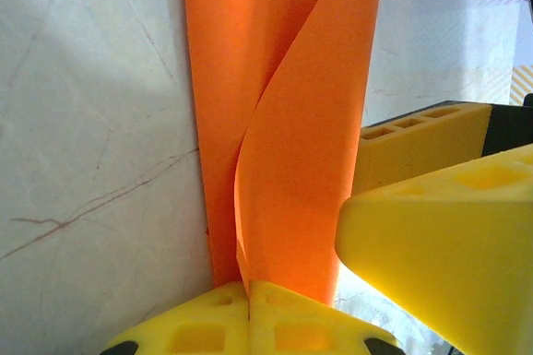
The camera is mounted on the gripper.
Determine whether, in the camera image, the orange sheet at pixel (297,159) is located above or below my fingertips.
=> above
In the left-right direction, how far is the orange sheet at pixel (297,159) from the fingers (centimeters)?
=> right by 1.2 centimeters
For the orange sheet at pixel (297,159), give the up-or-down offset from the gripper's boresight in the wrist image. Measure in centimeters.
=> up by 3.4 centimeters
